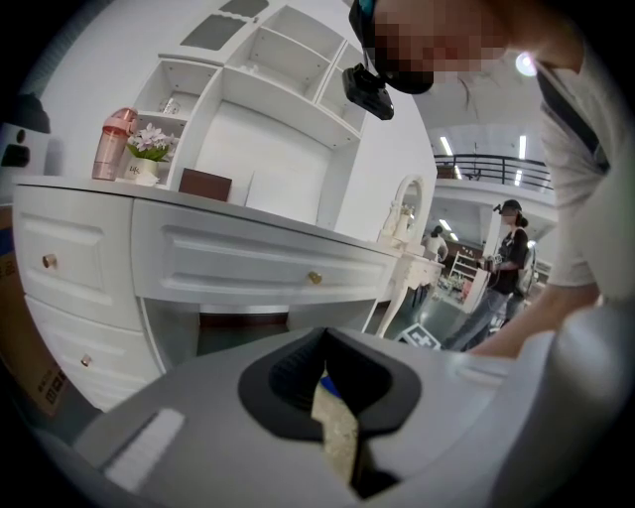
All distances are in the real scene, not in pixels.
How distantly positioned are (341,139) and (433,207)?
17.430 ft

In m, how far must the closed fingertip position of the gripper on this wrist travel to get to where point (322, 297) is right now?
0.222

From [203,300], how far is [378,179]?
4.286 feet

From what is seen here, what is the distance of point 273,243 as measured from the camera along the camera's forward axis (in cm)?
23.2

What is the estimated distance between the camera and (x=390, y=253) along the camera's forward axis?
41.7cm

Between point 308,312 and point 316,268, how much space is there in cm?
62.2

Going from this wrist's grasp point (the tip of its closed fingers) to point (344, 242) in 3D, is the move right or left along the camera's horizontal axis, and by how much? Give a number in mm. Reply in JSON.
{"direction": "right", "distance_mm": 41}

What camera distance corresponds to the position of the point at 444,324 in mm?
1677

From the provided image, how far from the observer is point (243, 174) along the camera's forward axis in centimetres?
63.6

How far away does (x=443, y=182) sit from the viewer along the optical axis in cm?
302.5

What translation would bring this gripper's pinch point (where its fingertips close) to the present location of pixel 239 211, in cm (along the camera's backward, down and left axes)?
(-8.1, -11.2, 12.3)

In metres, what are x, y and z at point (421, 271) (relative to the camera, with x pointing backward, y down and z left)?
(-1.031, 0.139, -0.773)

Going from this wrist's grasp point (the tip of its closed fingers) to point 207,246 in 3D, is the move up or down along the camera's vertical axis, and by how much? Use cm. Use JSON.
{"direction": "up", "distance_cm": 6.3}

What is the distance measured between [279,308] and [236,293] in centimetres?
84.6

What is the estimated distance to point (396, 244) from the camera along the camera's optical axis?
1.249 m

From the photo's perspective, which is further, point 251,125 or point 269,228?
point 251,125

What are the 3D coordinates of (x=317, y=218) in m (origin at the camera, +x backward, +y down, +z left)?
(-0.887, -0.210, 0.027)

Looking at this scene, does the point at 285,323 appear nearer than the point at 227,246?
No

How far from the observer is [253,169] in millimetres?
653

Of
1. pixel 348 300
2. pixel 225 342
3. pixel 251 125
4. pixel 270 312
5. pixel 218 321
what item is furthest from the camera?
pixel 270 312

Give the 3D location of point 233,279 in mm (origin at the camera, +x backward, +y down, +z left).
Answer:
(-215, 41, 139)

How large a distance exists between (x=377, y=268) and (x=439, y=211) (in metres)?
5.812

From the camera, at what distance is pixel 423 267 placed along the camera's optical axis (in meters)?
1.030

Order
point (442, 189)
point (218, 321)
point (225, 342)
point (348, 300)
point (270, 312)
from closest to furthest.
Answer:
1. point (348, 300)
2. point (225, 342)
3. point (218, 321)
4. point (270, 312)
5. point (442, 189)

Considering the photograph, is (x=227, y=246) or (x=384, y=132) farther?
(x=384, y=132)

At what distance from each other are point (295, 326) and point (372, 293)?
2.295 ft

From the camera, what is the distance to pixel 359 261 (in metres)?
0.356
